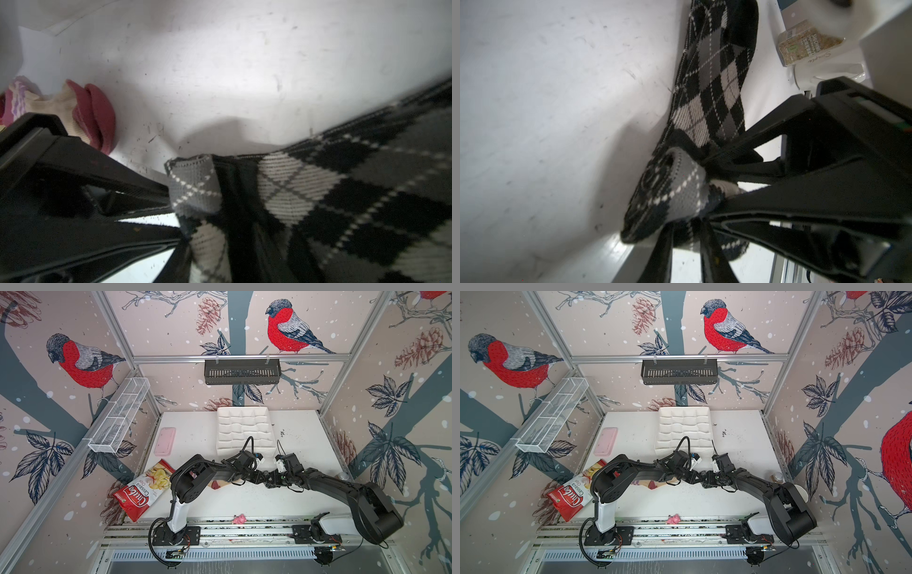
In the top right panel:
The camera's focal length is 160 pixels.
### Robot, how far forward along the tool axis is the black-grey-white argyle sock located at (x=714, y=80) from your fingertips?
0.085 meters

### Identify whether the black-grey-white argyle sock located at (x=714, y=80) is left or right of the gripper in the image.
Right

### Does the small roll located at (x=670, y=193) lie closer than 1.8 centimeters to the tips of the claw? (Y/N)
N

